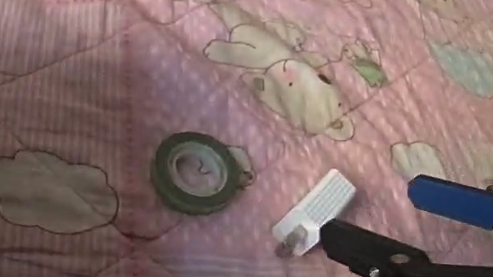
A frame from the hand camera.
Judging by the image, how wide do you think the tape roll at x=194, y=170 is? Round it. Use a full sentence. -> To fit around the tape roll at x=194, y=170, the fingers should spread 5 centimetres.
What distance separates the tape roll at x=194, y=170 from the camera? Round it. Use a full sentence. -> The distance between the lens and the tape roll at x=194, y=170 is 27 centimetres.
